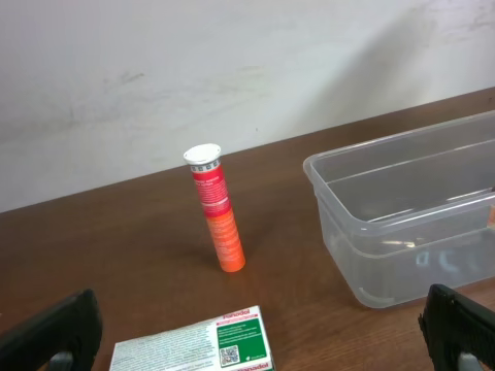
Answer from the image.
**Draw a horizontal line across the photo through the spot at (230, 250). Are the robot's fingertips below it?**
Yes.

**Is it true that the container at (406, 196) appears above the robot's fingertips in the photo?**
Yes.

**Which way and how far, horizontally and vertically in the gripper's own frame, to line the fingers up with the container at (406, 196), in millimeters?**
Shift 164 mm right and 108 mm down.

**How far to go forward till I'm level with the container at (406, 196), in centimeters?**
About 27.1 cm, forward only.

